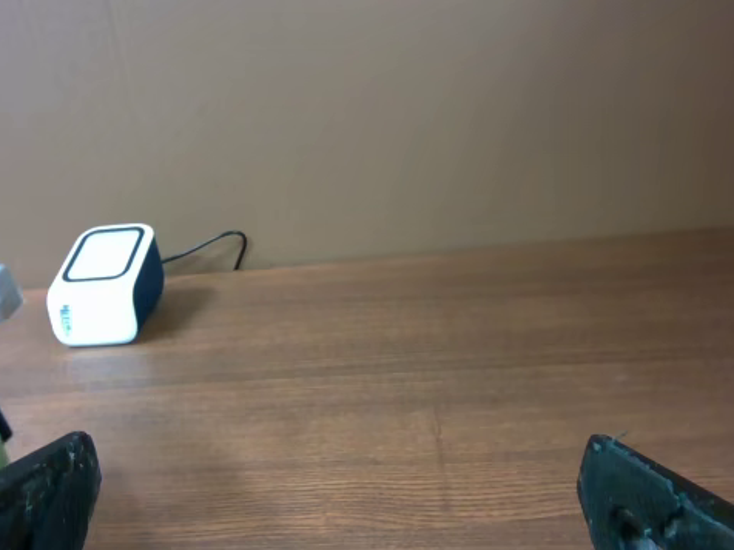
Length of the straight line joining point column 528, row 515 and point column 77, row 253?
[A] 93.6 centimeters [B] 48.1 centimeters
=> [B] 48.1 centimeters
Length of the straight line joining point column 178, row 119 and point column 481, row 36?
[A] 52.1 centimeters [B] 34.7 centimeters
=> [B] 34.7 centimeters
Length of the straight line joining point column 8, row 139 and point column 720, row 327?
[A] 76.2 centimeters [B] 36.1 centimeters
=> [A] 76.2 centimeters
